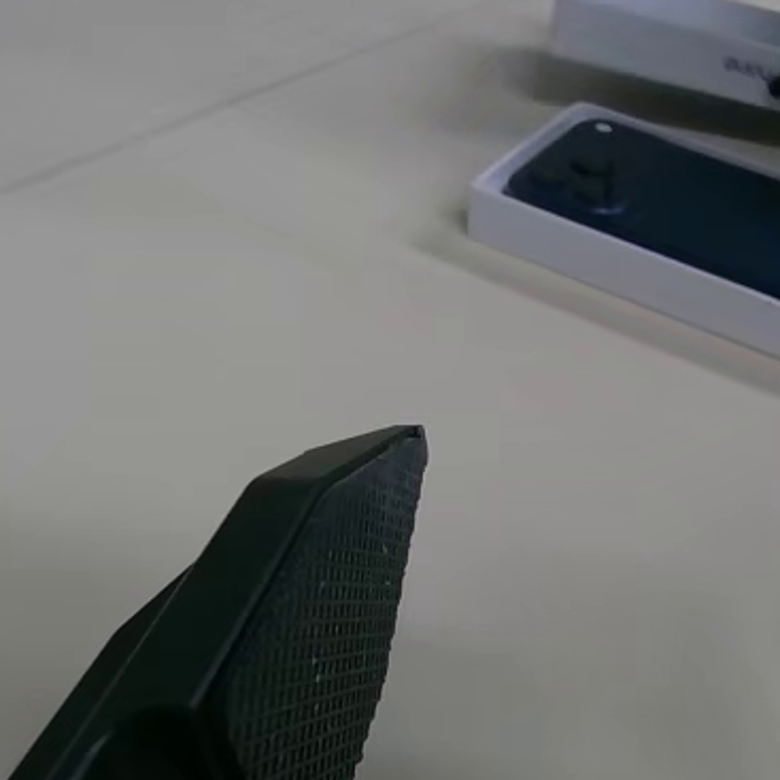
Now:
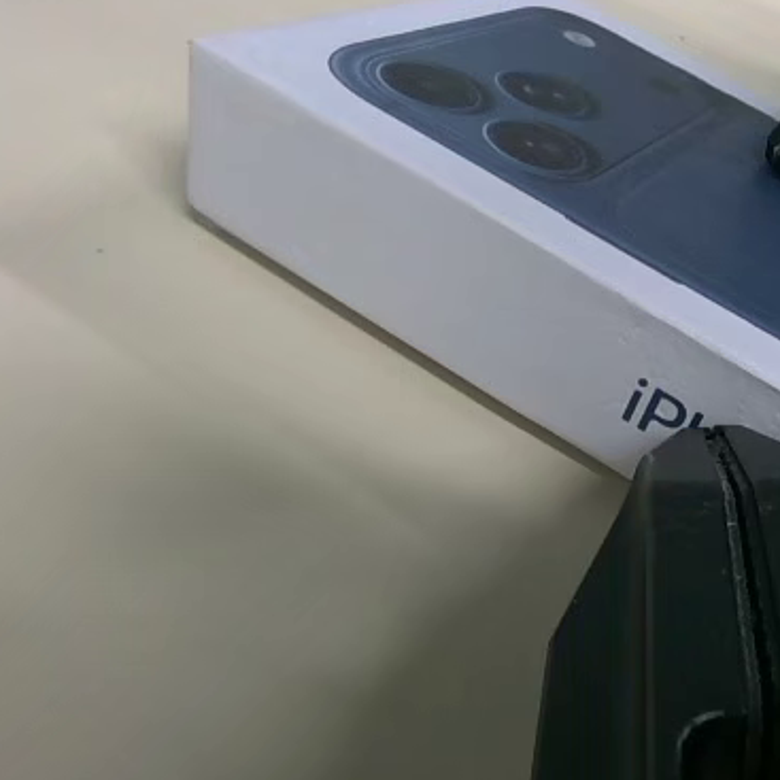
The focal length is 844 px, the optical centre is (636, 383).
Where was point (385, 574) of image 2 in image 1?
[579, 333]
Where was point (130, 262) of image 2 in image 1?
[448, 242]
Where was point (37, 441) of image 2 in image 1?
[449, 304]
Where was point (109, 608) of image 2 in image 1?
[494, 347]
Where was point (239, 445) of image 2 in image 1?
[514, 300]
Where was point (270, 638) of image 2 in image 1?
[547, 351]
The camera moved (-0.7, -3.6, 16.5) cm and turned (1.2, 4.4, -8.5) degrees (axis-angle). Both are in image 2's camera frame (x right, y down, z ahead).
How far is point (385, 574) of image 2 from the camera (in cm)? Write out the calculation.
Same point in image 1: (579, 333)
Lens distortion: small
Without the rotation = (579, 333) rotated by (-1.2, -4.4, 8.5) degrees = (521, 338)
Shift in y = 338 - 574 = -236 px
Pixels from centre = 338 - 383 = -45 px
Depth = (focal length × move down - pixels from centre × move ahead) / shift = (844 × (-3.6) - (-45) × 16.5) / (-236) = (-3038.4 - (-742.5)) / (-236) = -2295.9 / (-236) = 9.7 cm
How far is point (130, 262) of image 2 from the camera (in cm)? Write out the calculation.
Same point in image 1: (448, 242)
Lens distortion: too large to triangulate
Depth by eye ≈ 11.7 cm
